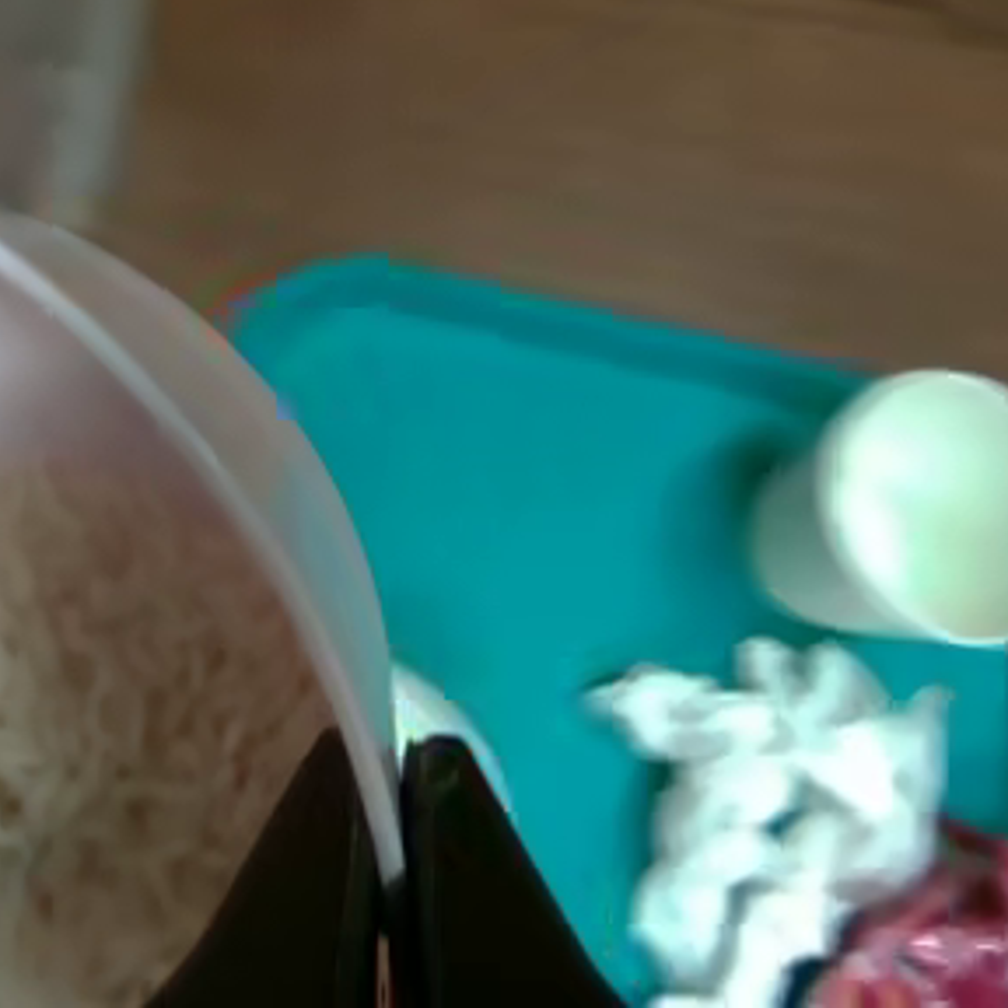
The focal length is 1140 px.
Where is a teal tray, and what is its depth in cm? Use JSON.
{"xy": [554, 435], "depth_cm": 39.7}
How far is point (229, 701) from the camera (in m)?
0.126
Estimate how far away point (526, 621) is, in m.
0.377
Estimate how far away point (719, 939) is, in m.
0.339
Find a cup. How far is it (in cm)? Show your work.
Location: (929, 530)
Edges: (917, 636), (947, 372)
Apparent size = √((947 - 917)² + (636 - 372)²) = 266 px
Actual size ≈ 7.6 cm
Depth = focal length · actual size / apparent size = 1140 · 7.6 / 266 = 32.6 cm
